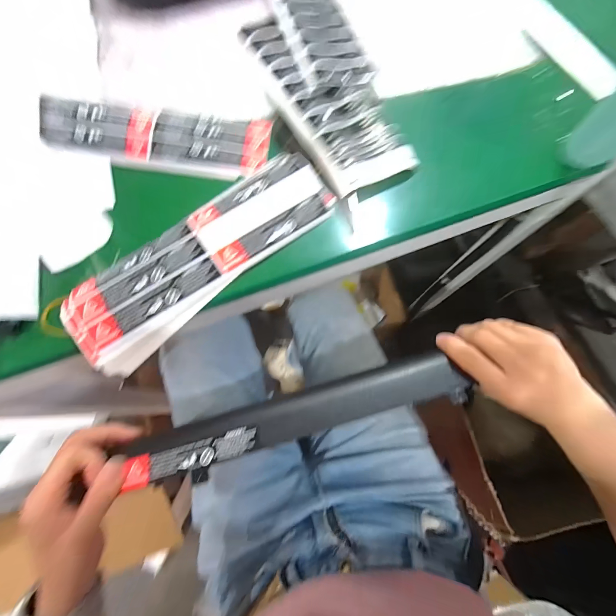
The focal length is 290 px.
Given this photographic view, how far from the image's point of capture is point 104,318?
0.778 feet

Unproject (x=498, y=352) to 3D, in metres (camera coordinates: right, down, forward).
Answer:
(0.167, 0.039, 0.250)

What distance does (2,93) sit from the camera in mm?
404

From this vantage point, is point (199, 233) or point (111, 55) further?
point (111, 55)

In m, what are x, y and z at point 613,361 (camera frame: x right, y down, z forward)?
(1.147, 0.201, 1.074)

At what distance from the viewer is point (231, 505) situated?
0.363m

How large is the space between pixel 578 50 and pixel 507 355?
422 mm

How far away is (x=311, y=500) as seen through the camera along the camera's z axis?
13.67 inches

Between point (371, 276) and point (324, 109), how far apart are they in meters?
0.821

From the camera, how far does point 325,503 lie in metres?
0.340

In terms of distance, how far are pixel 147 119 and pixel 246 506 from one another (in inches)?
18.41

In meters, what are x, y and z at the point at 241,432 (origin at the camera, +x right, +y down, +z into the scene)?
(-0.059, 0.109, 0.252)

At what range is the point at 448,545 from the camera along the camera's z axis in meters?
0.319

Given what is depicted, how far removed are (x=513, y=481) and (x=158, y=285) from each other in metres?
0.994

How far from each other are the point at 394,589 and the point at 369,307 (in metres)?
0.854

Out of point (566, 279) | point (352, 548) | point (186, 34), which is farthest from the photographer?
point (566, 279)

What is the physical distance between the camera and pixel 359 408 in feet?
0.861

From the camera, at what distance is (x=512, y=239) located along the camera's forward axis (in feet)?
1.565

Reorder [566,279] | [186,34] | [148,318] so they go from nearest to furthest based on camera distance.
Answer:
1. [148,318]
2. [186,34]
3. [566,279]

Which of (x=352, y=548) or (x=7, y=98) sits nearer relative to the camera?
(x=352, y=548)

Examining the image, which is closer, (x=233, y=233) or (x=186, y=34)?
(x=233, y=233)

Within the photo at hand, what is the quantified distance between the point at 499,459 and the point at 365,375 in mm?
803

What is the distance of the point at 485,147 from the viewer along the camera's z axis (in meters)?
0.357
